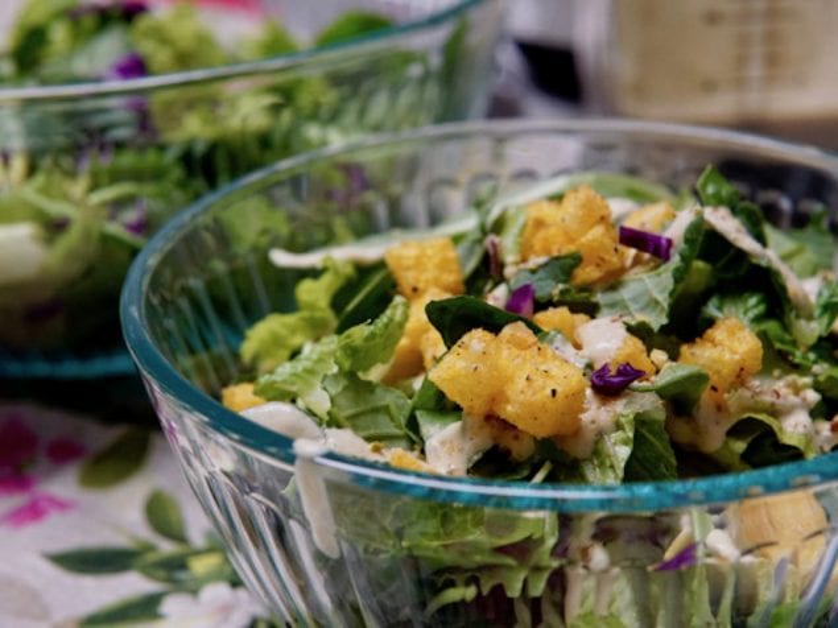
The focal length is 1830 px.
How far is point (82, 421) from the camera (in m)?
0.590
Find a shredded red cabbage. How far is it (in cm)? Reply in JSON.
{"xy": [645, 242], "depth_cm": 44.3}
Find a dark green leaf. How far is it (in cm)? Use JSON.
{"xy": [470, 317], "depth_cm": 41.6}
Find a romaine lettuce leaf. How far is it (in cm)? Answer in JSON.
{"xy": [297, 322], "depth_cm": 47.3}
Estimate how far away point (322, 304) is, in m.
0.478
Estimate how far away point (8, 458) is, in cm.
57.0
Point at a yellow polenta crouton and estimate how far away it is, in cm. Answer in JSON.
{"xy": [514, 381], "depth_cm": 38.3}
